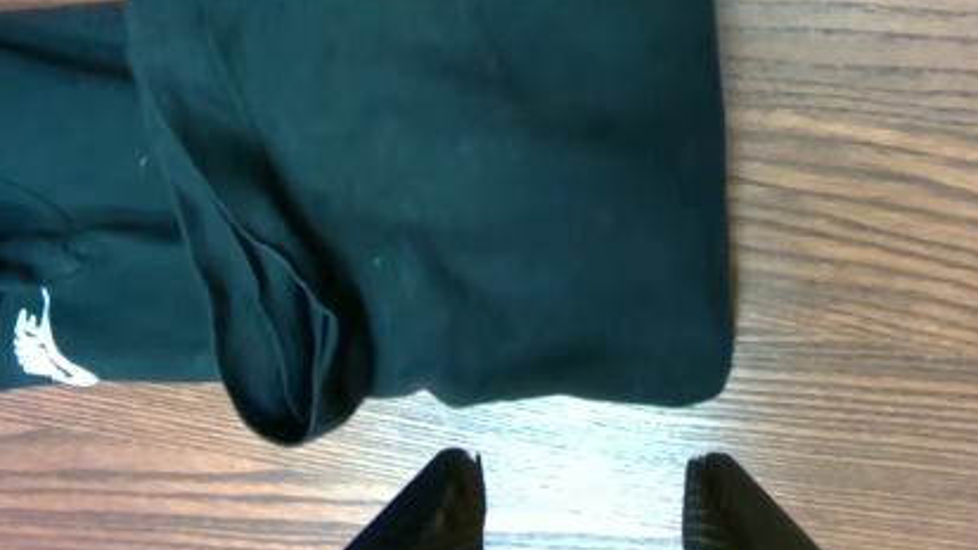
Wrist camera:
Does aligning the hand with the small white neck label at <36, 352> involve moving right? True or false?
False
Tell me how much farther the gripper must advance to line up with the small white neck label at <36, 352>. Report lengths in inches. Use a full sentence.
Only counting the approach direction, the small white neck label at <36, 352> is forward of the fingertip plane by 6.5in.
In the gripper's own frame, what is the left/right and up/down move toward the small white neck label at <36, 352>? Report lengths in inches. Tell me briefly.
Go 8.1in left and 3.8in down.
